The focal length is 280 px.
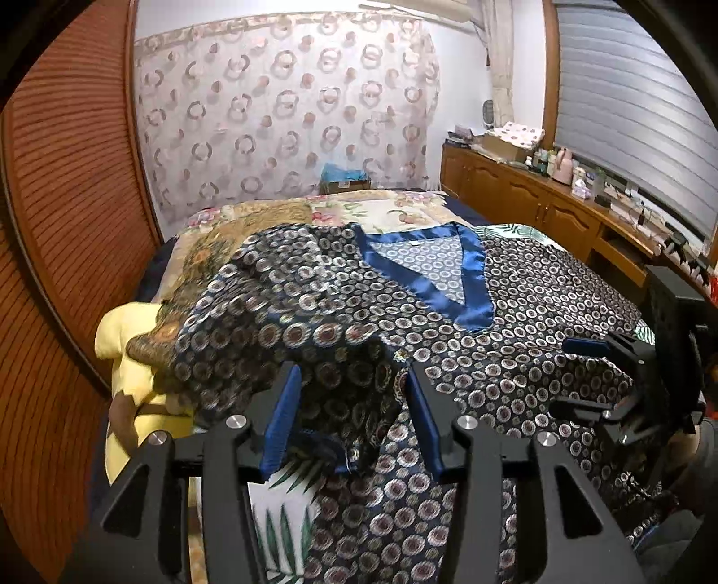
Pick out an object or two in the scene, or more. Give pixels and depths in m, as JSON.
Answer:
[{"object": "bed", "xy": [395, 211], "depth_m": 1.258}]

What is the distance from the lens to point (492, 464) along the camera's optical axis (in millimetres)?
56

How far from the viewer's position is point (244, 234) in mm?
333

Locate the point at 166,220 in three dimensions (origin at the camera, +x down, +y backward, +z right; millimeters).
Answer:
(-640, -1738, -1445)

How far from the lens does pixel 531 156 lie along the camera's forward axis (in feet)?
4.699

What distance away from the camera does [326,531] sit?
15.1 centimetres

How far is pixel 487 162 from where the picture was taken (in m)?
1.603

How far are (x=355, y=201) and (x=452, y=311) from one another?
1173mm

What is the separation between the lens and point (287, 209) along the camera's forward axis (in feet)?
1.277

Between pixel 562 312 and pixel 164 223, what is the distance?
2360 mm

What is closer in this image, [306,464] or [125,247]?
[306,464]

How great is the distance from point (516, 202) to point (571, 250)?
1.635 feet

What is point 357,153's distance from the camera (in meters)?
1.886

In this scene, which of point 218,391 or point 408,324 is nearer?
point 218,391

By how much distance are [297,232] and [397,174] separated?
2007 mm

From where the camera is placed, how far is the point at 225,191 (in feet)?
5.822

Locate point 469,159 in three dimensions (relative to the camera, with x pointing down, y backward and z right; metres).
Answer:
(-1.092, -1.776, 0.883)

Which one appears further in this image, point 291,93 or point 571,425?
point 291,93
